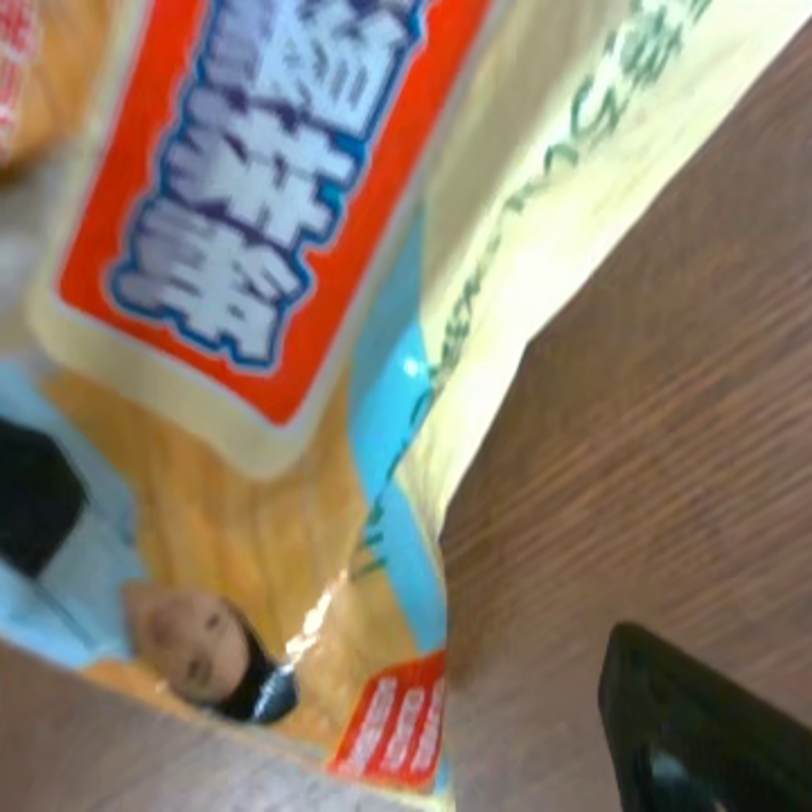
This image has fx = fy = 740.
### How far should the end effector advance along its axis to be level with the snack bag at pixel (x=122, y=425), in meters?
Approximately 0.022 m

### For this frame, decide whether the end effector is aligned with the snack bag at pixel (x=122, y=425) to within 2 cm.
No

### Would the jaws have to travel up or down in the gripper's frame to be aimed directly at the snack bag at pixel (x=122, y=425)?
Up

